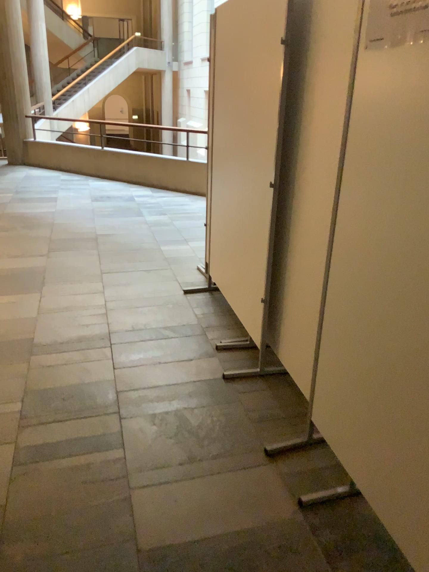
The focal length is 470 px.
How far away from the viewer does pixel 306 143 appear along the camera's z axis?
6.64ft

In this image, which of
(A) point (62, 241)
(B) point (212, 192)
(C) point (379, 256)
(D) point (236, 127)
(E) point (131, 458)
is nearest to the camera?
(C) point (379, 256)

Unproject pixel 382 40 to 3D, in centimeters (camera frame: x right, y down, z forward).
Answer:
(49, -72, 139)

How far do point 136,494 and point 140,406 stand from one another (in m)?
0.55

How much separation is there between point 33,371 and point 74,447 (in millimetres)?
713

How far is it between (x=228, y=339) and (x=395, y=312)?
5.41 feet

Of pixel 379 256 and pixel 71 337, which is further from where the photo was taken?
pixel 71 337

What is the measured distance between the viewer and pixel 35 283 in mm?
3729

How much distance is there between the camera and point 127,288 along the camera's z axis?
12.1ft

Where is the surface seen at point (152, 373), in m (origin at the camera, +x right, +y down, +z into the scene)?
(-0.35, 0.49, 2.62)

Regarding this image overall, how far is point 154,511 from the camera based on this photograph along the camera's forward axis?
175cm

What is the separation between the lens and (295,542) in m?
1.64

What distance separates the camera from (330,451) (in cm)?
205

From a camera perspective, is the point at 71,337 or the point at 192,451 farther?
the point at 71,337

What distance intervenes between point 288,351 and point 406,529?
3.50ft

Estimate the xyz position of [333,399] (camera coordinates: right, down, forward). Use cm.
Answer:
(46, 45, 184)

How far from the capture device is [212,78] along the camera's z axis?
3.06 metres

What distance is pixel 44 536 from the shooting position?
1648 millimetres

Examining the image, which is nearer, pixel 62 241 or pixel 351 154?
pixel 351 154

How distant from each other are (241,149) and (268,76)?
52 cm

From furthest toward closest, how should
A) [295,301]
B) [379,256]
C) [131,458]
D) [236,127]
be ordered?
[236,127], [295,301], [131,458], [379,256]

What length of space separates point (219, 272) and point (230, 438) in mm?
1422

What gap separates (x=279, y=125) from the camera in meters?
2.15
